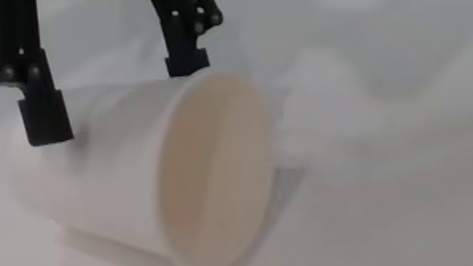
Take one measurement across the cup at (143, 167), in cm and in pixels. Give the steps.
True size ≈ 6.1 cm
Opposite edges: (115, 240), (178, 78)
Size in the image = √((178 - 115)² + (240 - 78)²) = 174 px
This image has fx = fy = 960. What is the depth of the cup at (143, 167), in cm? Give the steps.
Depth = focal length · true size / size in the image = 960 · 6.1 / 174 = 33.7 cm
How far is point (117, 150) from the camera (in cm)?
33.7
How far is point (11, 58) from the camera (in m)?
0.323
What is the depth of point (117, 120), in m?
0.345
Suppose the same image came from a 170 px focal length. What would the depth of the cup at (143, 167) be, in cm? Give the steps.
Depth = focal length · true size / size in the image = 170 · 6.1 / 174 = 6.0 cm
